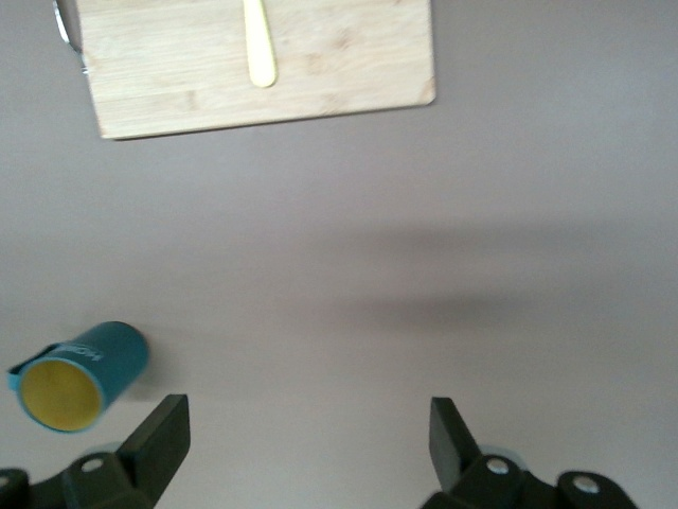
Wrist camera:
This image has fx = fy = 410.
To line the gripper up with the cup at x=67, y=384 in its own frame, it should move 26.7 cm left and 10.0 cm down.
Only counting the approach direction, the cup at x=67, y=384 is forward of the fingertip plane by 24.3 cm.
